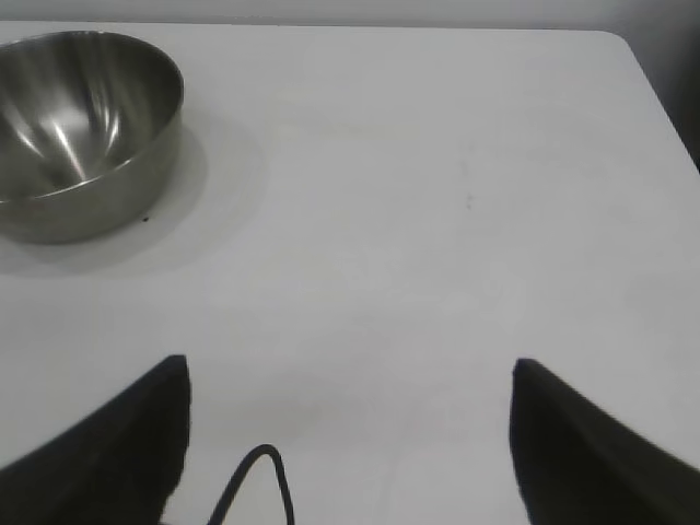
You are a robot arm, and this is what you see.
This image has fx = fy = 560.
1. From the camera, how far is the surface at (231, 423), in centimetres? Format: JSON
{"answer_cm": 35.2}
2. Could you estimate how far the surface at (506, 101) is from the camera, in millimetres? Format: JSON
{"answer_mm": 581}
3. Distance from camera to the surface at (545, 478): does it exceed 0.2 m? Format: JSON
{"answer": false}
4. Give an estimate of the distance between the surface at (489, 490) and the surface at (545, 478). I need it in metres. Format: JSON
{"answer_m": 0.247}
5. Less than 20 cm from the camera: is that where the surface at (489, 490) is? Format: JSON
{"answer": false}
